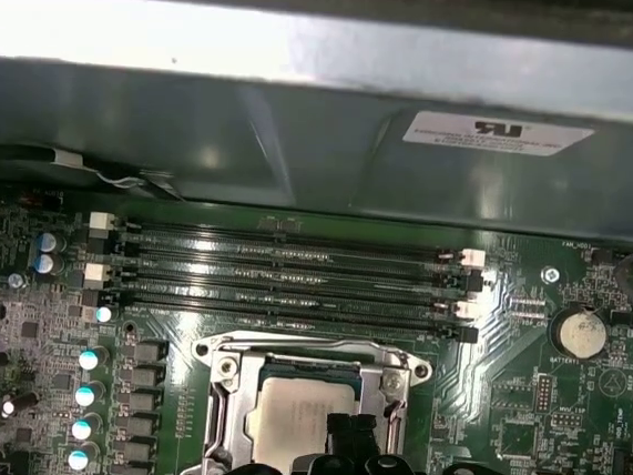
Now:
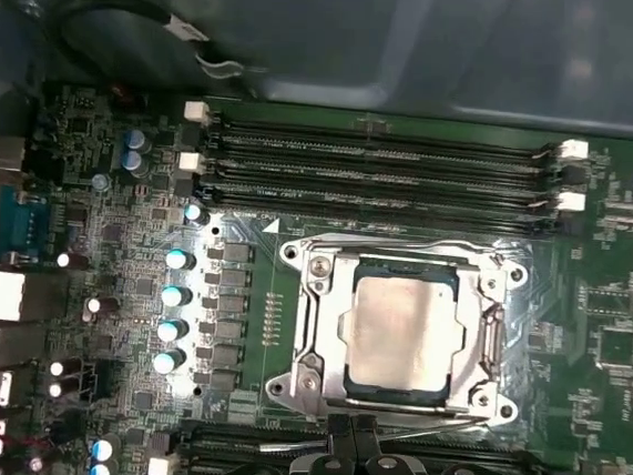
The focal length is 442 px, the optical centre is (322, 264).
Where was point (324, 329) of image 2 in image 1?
[231, 425]
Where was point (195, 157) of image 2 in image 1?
[100, 268]
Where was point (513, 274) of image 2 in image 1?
[418, 371]
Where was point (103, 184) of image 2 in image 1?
[20, 283]
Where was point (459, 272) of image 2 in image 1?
[362, 373]
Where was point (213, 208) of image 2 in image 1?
[126, 306]
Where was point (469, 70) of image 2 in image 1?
[357, 194]
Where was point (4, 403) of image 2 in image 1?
out of view
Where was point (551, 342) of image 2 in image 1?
[454, 434]
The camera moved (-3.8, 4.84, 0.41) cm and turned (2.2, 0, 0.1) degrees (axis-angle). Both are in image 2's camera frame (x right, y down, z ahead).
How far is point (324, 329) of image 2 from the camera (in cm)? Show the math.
In image 1: (231, 425)
Lens distortion: small
Without the rotation = (231, 425) rotated by (-2.2, 0, -0.1) degrees = (230, 445)
Disparity in y = 445 − 329 = 116 px
Pixels from centre = 445 − 264 = 181 px
Depth = (focal length × move down − pixels from centre × move ahead) / disparity = (442 × 4.84 − 181 × 0.41) / 116 = (2139.28 − 74.21) / 116 = 2065.07 / 116 = 17.8 cm
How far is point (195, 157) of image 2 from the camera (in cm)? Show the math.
In image 1: (100, 268)
Lens distortion: small
Without the rotation = (100, 268) rotated by (-2.2, 0, -0.1) degrees = (100, 285)
Disparity in y = 285 − 157 = 128 px
Pixels from centre = 285 − 264 = 21 px
Depth = (focal length × move down − pixels from centre × move ahead) / disparity = (442 × 4.84 − 21 × 0.41) / 128 = (2139.28 − 8.61) / 128 = 2130.67 / 128 = 16.6 cm
